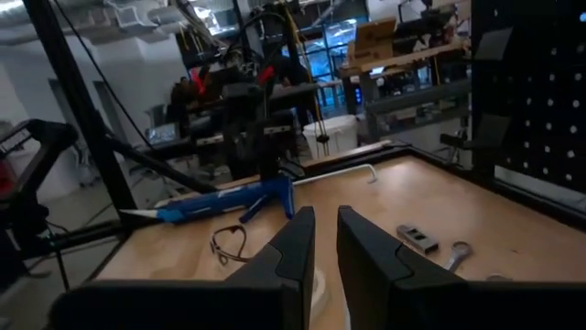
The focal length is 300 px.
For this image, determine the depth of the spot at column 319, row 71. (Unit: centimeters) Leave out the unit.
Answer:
501.1
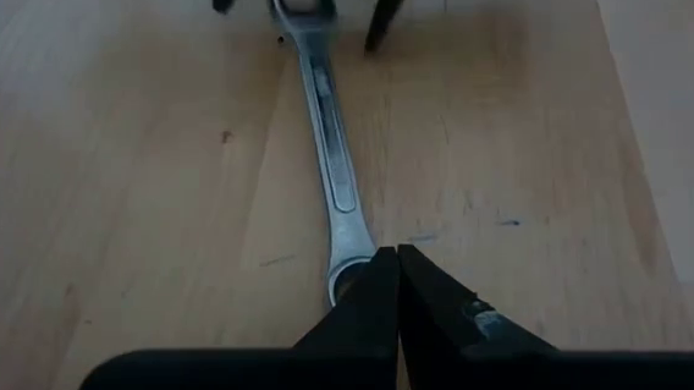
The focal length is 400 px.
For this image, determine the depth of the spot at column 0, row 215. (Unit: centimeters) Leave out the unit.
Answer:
13.7
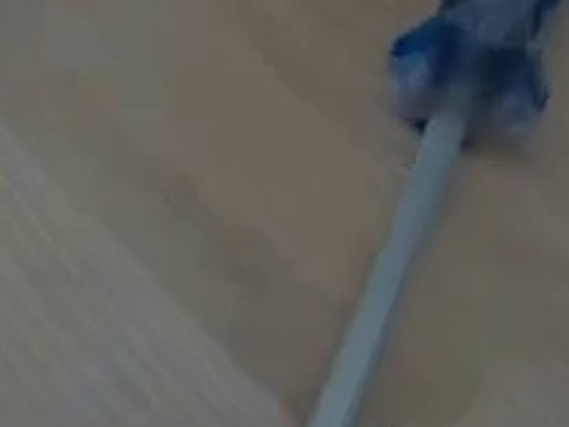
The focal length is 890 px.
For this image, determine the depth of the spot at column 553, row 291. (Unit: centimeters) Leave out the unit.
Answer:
14.7
